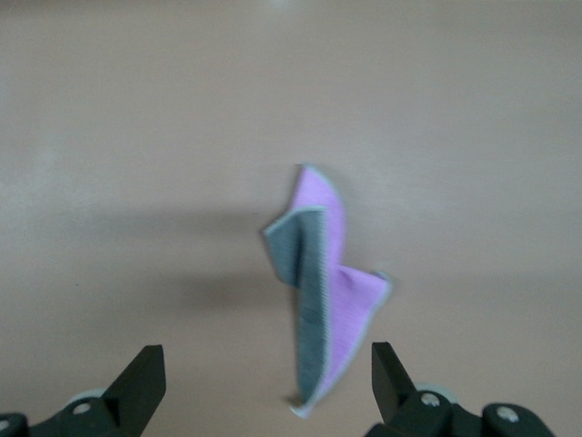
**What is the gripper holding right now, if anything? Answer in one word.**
Nothing

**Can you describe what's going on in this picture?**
A crumpled, folded cloth lies on a plain, slightly shiny beige surface, with purple and grey-blue sides showing. Two black gripper fingers reach in from the bottom corners, and the image is a little blurry.

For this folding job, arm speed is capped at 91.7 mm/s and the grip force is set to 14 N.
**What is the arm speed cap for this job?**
91.7 mm/s

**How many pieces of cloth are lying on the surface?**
Just one

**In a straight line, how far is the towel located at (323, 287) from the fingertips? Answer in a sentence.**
Right now, the towel located at (323, 287) is 20.0 centimeters from the gripper tips.

